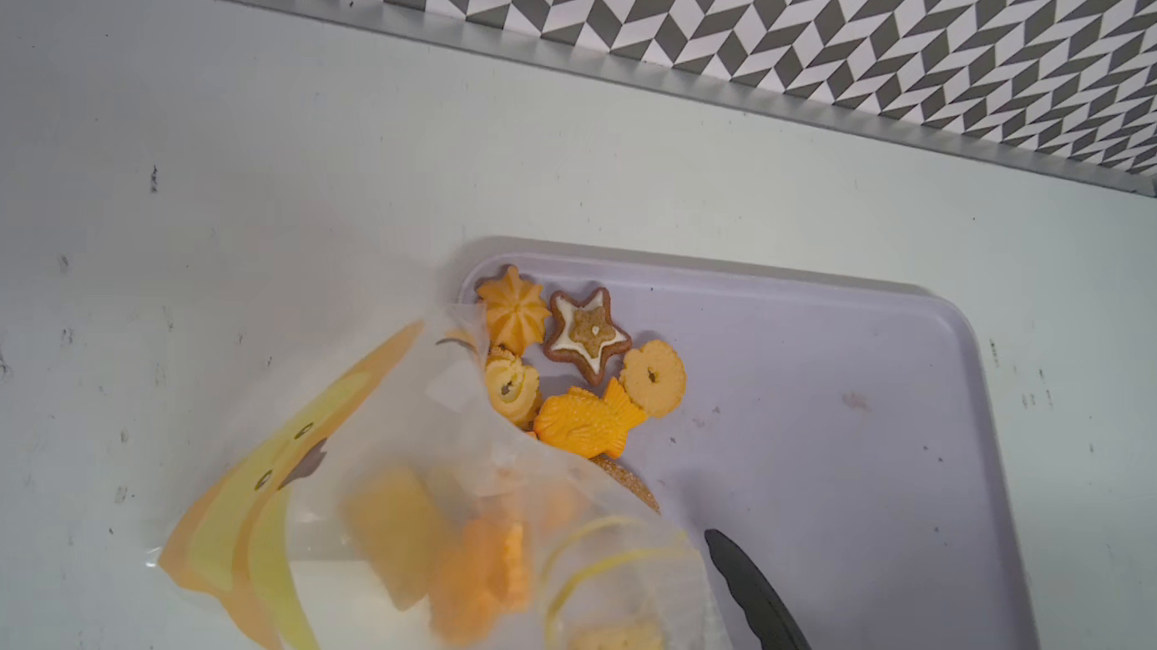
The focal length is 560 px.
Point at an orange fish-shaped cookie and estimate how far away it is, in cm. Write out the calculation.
Position in the image: (584, 425)
Edge pixels: (559, 396), (625, 444)
Apparent size = sqrt((625 - 559)^2 + (444 - 396)^2) = 82 px
Actual size: about 4.4 cm
Distance = focal length * actual size / apparent size = 560 * 4.4 / 82 = 30.0 cm
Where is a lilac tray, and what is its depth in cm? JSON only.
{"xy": [824, 449], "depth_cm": 36.5}
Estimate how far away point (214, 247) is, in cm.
27.6
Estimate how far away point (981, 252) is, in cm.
47.2
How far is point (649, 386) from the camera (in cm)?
32.1
